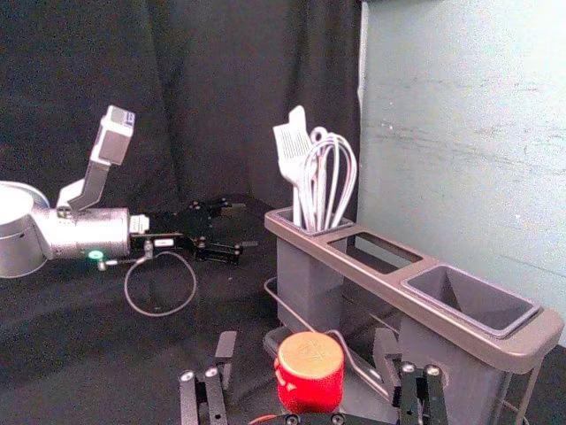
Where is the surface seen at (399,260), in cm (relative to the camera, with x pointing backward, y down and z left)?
(-94.5, 12.9, -31.7)

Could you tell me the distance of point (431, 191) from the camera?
0.824 metres

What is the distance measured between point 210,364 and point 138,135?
0.574 metres

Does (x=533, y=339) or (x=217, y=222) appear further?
(x=217, y=222)

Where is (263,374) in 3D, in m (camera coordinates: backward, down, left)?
(-0.363, 0.169, 0.020)

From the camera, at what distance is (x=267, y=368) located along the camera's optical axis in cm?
37.0

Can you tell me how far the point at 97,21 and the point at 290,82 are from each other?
435mm

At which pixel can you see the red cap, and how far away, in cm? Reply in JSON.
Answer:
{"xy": [310, 375], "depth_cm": 14.0}

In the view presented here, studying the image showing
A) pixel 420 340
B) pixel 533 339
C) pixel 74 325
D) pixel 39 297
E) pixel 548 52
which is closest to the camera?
pixel 533 339

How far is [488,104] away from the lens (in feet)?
2.245

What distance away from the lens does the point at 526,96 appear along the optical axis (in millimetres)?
630

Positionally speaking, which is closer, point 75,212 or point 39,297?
point 75,212

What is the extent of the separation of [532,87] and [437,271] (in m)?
0.575

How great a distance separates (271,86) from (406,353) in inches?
30.09

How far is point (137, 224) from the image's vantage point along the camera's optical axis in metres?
0.413

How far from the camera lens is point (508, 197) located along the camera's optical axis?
69.0 cm

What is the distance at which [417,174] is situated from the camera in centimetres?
84.4

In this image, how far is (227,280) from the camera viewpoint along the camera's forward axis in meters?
0.533
